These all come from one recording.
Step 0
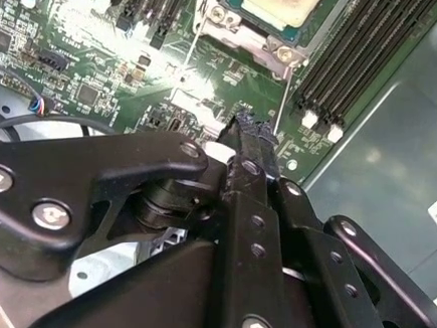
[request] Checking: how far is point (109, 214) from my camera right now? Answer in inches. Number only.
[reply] 4
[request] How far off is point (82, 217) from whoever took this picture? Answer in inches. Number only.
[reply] 3
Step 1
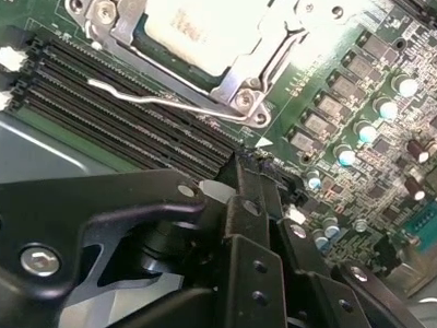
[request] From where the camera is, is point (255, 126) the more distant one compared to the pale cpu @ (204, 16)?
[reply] Yes.
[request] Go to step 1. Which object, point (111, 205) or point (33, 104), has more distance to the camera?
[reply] point (33, 104)
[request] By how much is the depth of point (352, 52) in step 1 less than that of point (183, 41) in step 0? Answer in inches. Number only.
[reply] 2
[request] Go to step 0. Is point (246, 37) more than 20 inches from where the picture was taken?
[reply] No.
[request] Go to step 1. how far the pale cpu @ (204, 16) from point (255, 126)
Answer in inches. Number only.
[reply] 2
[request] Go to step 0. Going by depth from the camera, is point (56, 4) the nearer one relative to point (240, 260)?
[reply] No.
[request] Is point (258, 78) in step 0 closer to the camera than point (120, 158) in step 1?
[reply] No.
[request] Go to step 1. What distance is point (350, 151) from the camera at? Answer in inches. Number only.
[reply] 8
